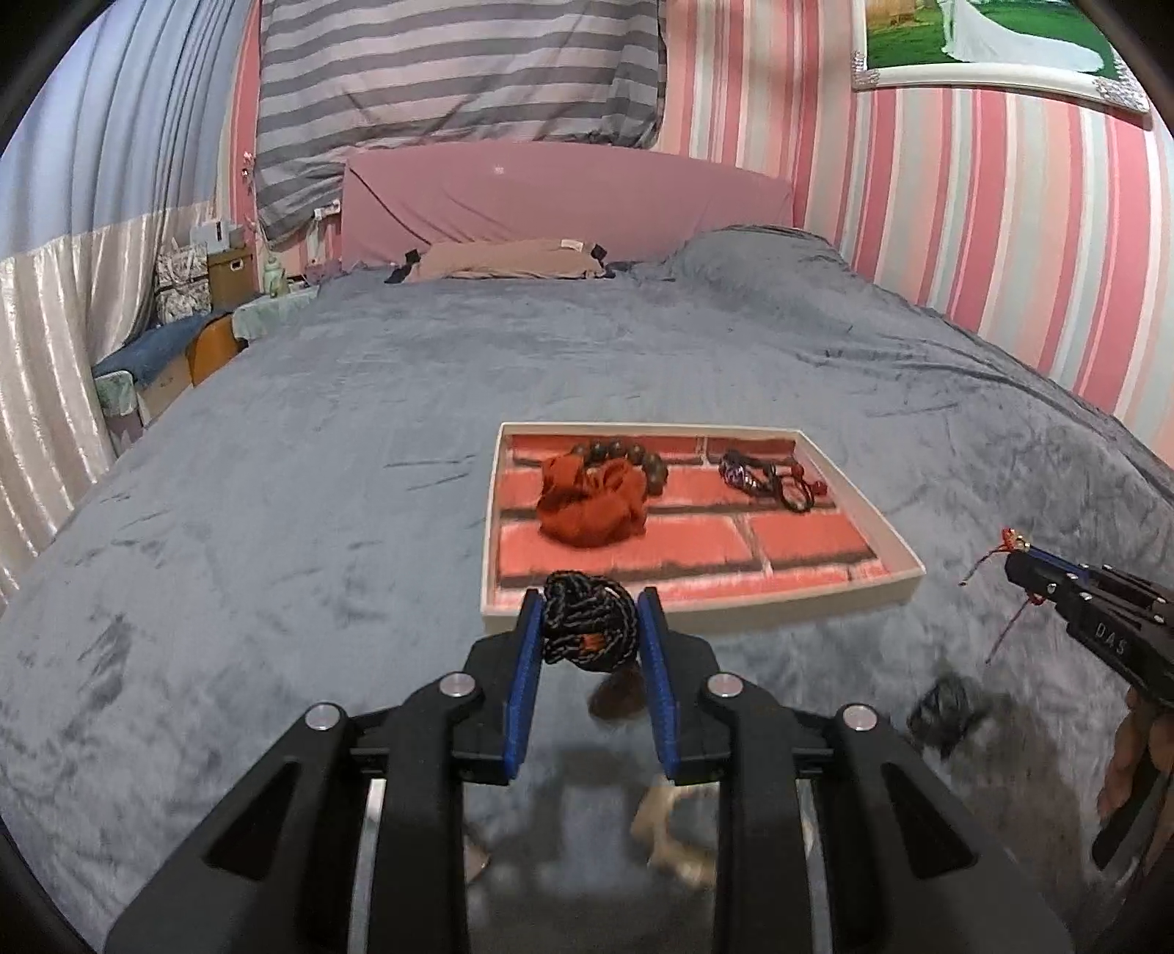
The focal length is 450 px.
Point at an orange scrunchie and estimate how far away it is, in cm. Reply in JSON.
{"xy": [585, 508], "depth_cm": 33.5}
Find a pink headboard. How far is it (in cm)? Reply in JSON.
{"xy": [637, 203], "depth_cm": 161.8}
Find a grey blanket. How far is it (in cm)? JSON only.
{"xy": [283, 551], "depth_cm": 30.0}
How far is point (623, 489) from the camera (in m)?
0.344
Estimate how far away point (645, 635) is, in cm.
10.0
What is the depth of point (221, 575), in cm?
26.6
